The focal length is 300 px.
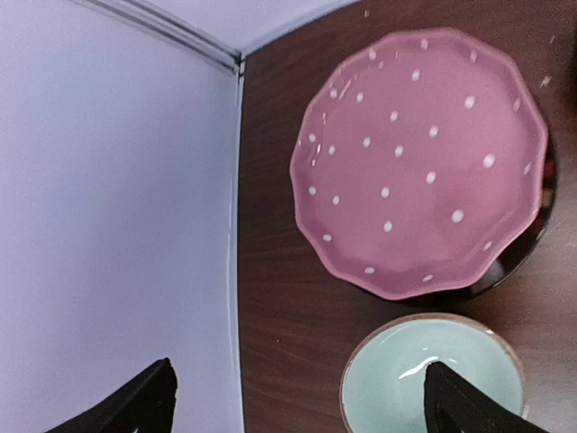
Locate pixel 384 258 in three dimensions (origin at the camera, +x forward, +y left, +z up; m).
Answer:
(0.204, -0.061, -0.023)

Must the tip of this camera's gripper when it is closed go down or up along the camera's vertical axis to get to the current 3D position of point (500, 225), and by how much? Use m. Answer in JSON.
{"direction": "up", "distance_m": 0.053}

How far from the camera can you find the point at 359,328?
0.866ft

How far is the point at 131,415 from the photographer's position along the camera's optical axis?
0.207 ft

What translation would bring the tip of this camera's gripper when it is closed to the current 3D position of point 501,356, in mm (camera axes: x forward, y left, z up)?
(35, -110, -18)

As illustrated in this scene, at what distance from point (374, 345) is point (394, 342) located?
0.043ft

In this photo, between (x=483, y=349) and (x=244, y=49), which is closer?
(x=483, y=349)

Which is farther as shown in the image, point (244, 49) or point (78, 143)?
point (244, 49)

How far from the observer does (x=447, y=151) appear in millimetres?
180

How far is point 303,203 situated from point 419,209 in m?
0.097

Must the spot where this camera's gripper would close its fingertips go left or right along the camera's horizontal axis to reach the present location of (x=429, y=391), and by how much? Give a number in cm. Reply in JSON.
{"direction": "right", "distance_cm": 4.4}

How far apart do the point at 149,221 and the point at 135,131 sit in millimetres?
115

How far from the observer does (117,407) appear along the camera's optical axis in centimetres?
6.0

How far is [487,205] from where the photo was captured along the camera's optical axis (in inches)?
6.27

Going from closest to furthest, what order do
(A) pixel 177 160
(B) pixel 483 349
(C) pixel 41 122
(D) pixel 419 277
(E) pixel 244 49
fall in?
(B) pixel 483 349, (D) pixel 419 277, (C) pixel 41 122, (A) pixel 177 160, (E) pixel 244 49

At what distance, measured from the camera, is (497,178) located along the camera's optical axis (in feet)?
0.511

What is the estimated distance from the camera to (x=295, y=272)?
0.315 m

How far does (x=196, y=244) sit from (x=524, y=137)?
369mm

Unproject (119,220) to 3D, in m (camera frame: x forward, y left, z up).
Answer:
(0.307, 0.202, 0.006)

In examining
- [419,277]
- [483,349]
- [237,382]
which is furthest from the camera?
[237,382]

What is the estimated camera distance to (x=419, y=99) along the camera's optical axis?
19.6 centimetres

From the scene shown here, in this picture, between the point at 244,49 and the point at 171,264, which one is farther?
the point at 244,49

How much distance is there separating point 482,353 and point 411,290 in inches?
2.35

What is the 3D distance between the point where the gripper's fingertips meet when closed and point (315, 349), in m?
0.210

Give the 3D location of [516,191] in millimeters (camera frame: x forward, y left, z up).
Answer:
(147, -130, 20)

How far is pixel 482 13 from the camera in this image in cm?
21.0

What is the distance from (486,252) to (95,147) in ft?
1.245
